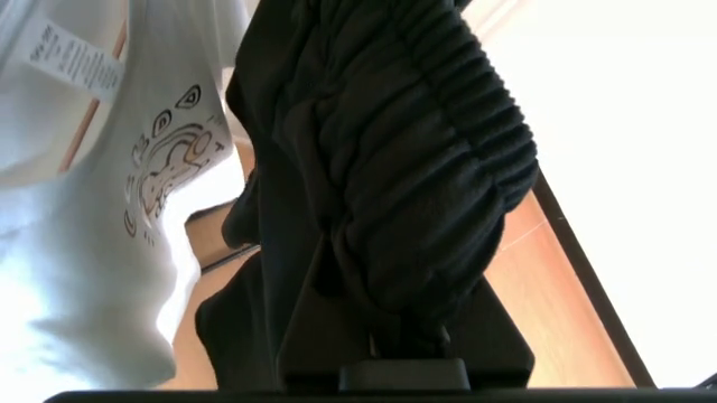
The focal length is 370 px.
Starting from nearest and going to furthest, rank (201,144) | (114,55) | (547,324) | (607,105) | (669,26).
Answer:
(114,55)
(201,144)
(669,26)
(607,105)
(547,324)

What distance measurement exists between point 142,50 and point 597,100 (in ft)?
4.571

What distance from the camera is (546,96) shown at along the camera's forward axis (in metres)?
1.397

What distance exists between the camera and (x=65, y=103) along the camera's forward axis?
193 mm

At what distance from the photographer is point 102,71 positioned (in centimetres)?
20.9

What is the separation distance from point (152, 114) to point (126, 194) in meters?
0.077

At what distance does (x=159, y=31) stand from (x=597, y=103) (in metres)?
1.382

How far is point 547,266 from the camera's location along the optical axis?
5.075ft

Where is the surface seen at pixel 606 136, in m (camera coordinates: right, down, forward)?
(0.860, -0.230, 1.251)

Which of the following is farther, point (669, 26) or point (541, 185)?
point (541, 185)

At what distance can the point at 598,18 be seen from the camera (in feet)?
3.738

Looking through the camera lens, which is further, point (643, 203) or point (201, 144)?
point (643, 203)

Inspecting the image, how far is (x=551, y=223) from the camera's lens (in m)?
1.586

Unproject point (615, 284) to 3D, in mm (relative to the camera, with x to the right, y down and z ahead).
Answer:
(1023, 327, 1436)

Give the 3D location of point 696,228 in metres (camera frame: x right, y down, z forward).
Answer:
(1.048, 0.082, 1.123)

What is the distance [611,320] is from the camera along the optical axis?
1485mm

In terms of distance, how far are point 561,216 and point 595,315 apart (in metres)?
0.447

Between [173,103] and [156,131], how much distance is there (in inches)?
1.29

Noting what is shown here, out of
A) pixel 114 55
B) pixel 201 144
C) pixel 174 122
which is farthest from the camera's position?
pixel 201 144

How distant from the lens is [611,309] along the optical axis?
1.489 meters

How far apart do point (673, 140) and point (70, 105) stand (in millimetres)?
1424

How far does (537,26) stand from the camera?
132.8 centimetres
